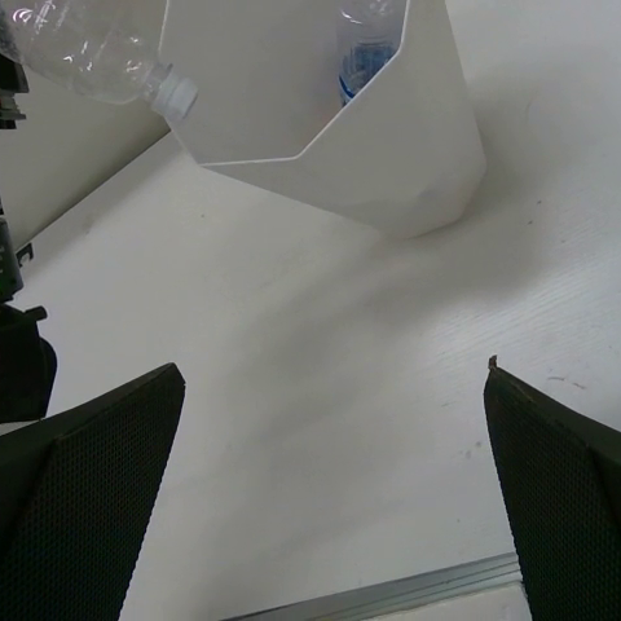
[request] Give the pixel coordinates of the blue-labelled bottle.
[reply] [356, 71]
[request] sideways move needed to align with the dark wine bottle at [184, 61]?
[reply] I can't find the dark wine bottle in this picture.
